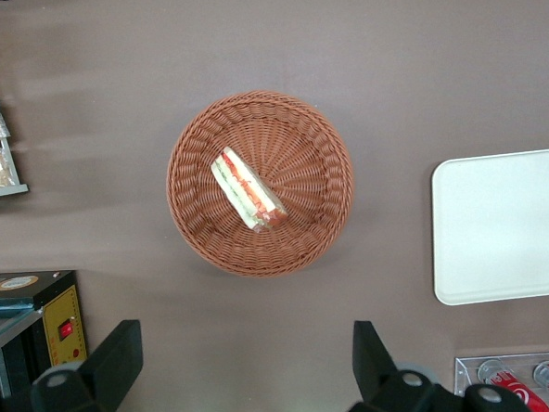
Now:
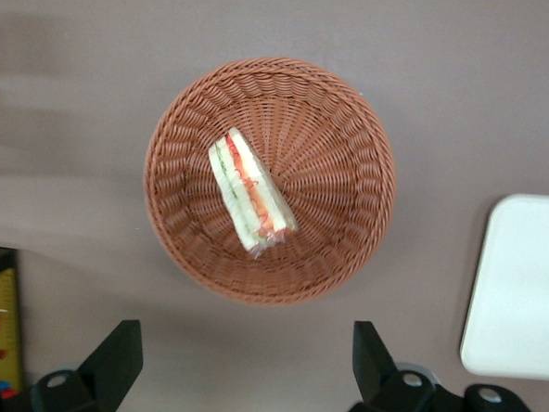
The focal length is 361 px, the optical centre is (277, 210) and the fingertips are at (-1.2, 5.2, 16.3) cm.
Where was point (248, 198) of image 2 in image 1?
[245, 193]
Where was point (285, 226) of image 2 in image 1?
[275, 208]
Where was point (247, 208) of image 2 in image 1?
[245, 200]
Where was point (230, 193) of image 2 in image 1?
[232, 192]
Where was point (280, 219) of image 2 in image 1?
[270, 203]
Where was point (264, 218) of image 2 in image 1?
[259, 204]
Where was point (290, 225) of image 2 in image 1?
[279, 208]
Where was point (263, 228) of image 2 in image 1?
[259, 211]
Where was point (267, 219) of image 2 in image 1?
[261, 205]
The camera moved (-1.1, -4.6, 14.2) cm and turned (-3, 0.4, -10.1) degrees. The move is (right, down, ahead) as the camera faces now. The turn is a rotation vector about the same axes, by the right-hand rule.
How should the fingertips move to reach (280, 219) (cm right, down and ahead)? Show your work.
In image 1: (270, 203)
Lens distortion: small
With the camera's turn undone = (270, 203) rotated by (3, -0.4, 10.1) degrees = (270, 183)
Disparity in y = 183 - 219 = -36 px
Pixels from centre = 183 - 210 = -27 px
Depth = (focal length * move down - pixels from centre * move ahead) / disparity = (361 * (-4.6) - (-27) * 14.2) / (-36) = (-1660.6 - (-383.4)) / (-36) = -1277.2 / (-36) = 35.5 cm
Right of the camera = (x - centre x) * depth / focal length = (280 - 277) * 35.5 / 361 = 0.3 cm
Down from the camera = (y - centre y) * depth / focal length = (219 - 210) * 35.5 / 361 = 0.9 cm
Offset = (right, down, depth) - fingertips = (0.3, 0.9, 35.5) - (-1.2, 5.2, 16.3) = (1.5, -4.3, 19.2) cm
Is that point where the fingertips would close? no
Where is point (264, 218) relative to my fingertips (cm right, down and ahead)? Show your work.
In image 1: (259, 204)
Lens distortion: small
With the camera's turn undone = (259, 204) rotated by (3, -0.4, 10.1) degrees = (259, 182)
Disparity in y = 182 - 218 = -36 px
Pixels from centre = 182 - 210 = -28 px
Depth = (focal length * move down - pixels from centre * move ahead) / disparity = (361 * (-4.6) - (-28) * 14.2) / (-36) = (-1660.6 - (-397.6)) / (-36) = -1263 / (-36) = 35.1 cm
Right of the camera = (x - centre x) * depth / focal length = (264 - 277) * 35.1 / 361 = -1.3 cm
Down from the camera = (y - centre y) * depth / focal length = (218 - 210) * 35.1 / 361 = 0.8 cm
Offset = (right, down, depth) - fingertips = (-1.3, 0.8, 35.1) - (-1.2, 5.2, 16.3) = (-0.1, -4.4, 18.8) cm
Is that point where the fingertips would close? no
